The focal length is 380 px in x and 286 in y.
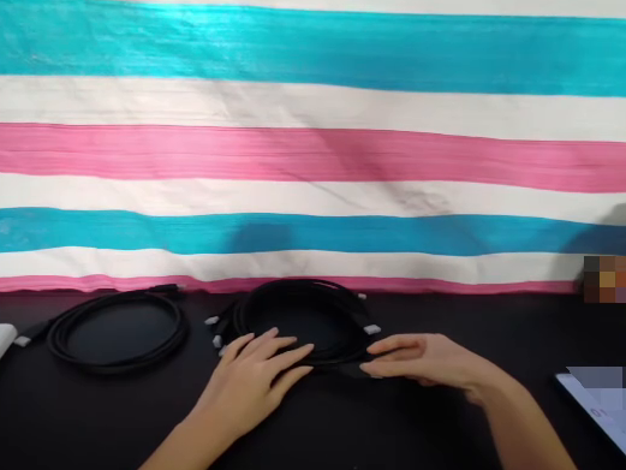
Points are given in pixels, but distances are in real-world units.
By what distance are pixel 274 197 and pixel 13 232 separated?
326 millimetres

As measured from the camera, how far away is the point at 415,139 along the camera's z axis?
1.369 feet

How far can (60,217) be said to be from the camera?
1.358 ft

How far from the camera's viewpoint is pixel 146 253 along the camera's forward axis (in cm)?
46.9

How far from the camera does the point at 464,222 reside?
48.7 centimetres

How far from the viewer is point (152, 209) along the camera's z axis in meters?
0.409

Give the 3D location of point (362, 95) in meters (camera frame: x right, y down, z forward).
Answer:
(0.047, -0.180, 0.379)

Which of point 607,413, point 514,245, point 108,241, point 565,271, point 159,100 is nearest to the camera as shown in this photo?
point 159,100

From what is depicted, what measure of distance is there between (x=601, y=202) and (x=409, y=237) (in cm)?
22.5

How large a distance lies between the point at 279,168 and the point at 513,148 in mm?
245

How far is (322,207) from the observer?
0.435 m

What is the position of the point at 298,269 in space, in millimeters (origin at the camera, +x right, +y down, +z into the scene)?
(-21, 62, 523)

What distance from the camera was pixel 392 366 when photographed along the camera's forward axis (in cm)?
37.6

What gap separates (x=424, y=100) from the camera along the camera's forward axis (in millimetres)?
386

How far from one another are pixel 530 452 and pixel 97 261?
0.495m

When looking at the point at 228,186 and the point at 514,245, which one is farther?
the point at 514,245

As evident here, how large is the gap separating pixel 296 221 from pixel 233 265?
0.122 meters

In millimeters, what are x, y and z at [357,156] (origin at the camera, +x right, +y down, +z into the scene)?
(46, -113, 421)

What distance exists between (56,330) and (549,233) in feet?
2.009

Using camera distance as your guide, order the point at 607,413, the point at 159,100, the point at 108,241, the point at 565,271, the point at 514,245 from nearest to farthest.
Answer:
the point at 159,100 → the point at 607,413 → the point at 108,241 → the point at 514,245 → the point at 565,271

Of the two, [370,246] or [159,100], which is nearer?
[159,100]

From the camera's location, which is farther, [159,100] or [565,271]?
[565,271]

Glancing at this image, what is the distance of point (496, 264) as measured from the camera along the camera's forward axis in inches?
21.49
